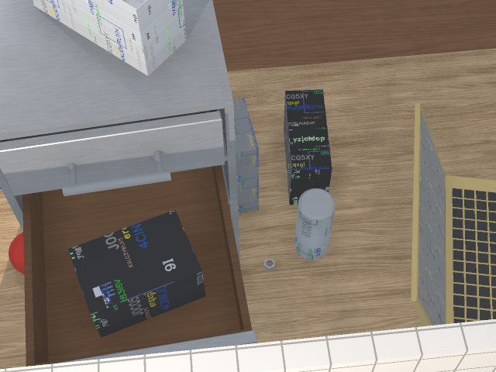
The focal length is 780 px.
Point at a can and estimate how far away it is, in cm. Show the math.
Location: (314, 223)
Opposite edges: (297, 222), (331, 226)
Apparent size = √((331 - 297)² + (226 - 222)²) = 34 px
True size ≈ 4.9 cm
Depth = focal length · true size / apparent size = 780 · 4.9 / 34 = 112.4 cm
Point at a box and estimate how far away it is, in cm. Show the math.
Location: (138, 273)
Opposite edges: (83, 293), (193, 252)
Apparent size = √((193 - 83)² + (293 - 252)²) = 117 px
True size ≈ 12.0 cm
Depth = focal length · true size / apparent size = 780 · 12.0 / 117 = 80.0 cm
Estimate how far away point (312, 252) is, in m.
1.192
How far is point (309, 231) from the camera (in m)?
1.140
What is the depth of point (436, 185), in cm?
119.5
